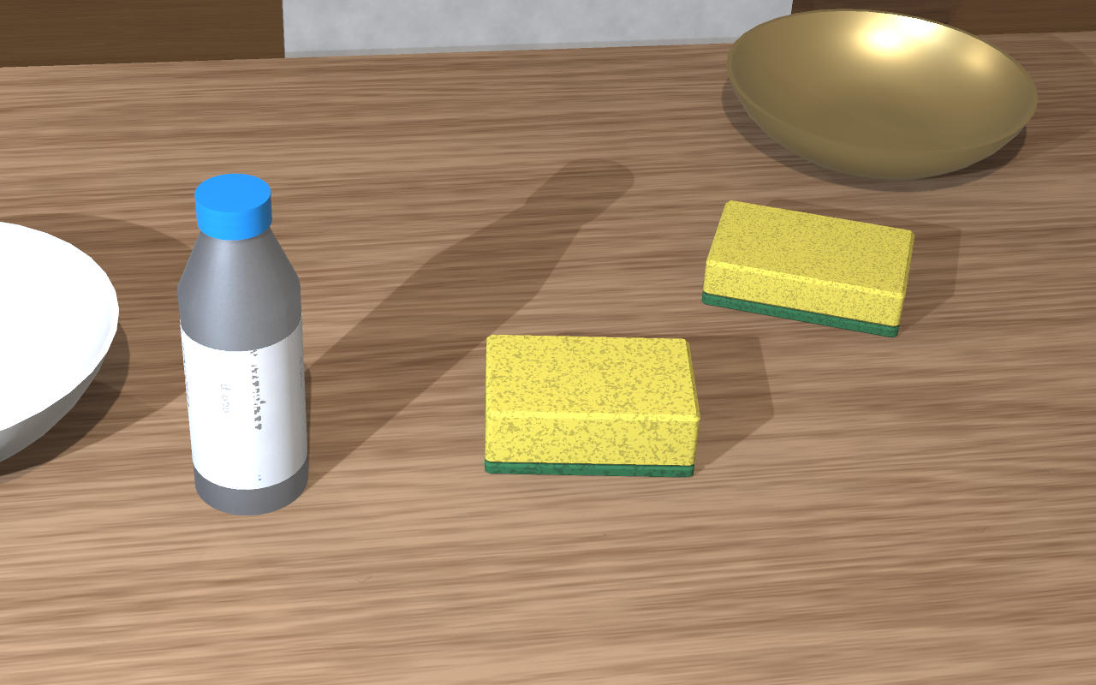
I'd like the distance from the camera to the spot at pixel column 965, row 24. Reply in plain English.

Around 104 inches.

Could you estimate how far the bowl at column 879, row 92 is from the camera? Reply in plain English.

Around 44 inches.

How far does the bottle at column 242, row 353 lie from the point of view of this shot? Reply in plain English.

Close to 29 inches.

